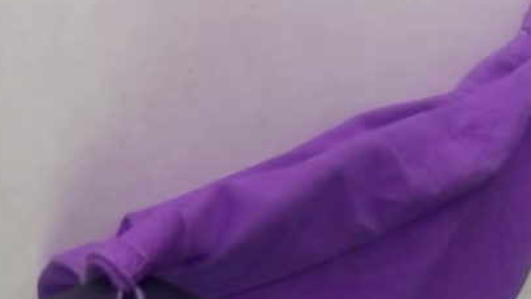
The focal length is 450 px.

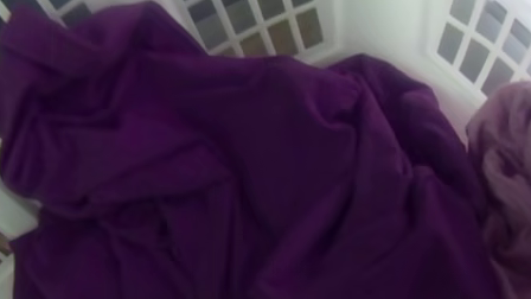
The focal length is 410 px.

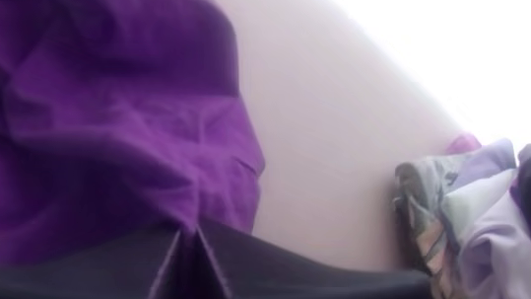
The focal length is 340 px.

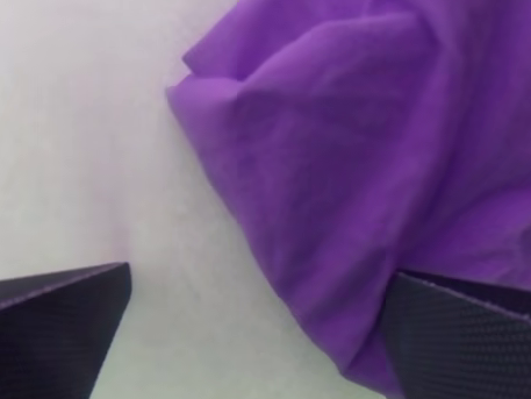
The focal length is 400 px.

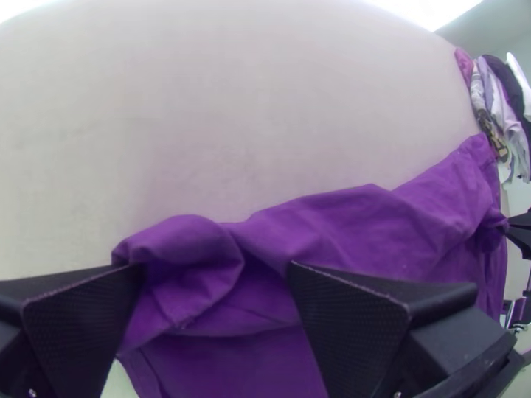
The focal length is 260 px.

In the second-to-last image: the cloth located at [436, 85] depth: 90 millimeters
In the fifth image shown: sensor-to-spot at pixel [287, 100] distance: 170 millimeters
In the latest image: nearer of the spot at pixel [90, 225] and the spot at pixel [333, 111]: the spot at pixel [90, 225]
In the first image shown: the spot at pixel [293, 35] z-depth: 229 millimeters
